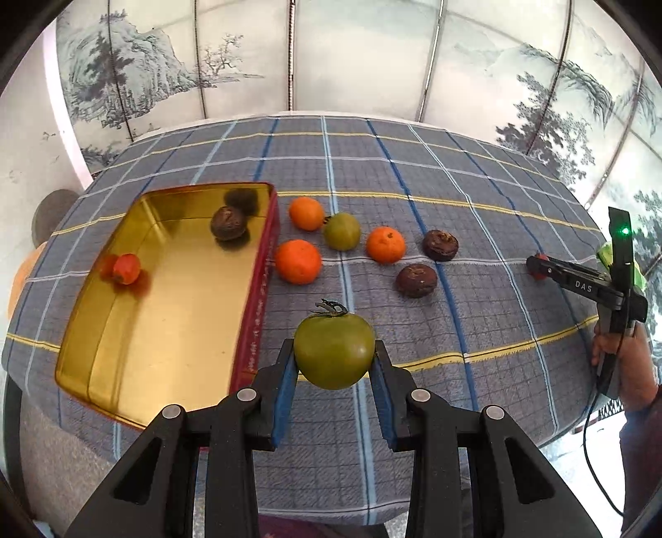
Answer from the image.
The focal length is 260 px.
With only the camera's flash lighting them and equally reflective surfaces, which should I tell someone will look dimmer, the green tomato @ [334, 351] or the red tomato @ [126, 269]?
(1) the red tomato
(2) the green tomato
1
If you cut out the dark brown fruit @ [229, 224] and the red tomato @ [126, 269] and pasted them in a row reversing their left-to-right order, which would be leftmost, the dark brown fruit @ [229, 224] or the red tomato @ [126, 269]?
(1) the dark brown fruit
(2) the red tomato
1
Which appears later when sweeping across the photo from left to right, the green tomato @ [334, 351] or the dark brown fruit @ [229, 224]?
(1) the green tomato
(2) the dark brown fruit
1
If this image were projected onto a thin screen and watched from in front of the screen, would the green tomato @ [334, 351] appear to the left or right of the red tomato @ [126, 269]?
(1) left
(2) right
2
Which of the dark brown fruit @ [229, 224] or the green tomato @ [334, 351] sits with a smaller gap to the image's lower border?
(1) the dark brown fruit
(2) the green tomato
2
